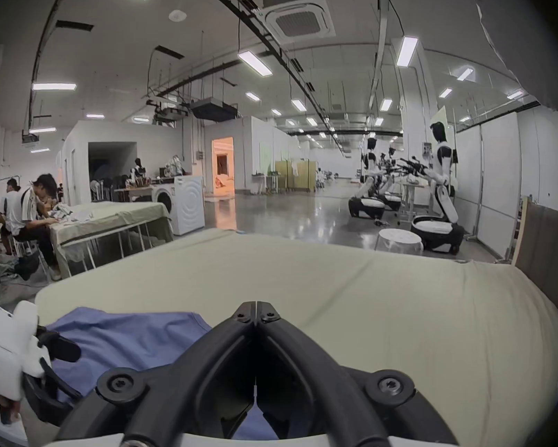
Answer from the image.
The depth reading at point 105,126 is 4.24 metres.
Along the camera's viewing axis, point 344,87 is 6.74 metres out.
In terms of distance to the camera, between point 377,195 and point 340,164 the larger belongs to point 340,164.
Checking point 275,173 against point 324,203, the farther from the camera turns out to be point 275,173.
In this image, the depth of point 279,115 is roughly 8.20 metres.
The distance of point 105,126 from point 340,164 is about 8.80 metres.
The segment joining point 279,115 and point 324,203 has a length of 5.34 metres.
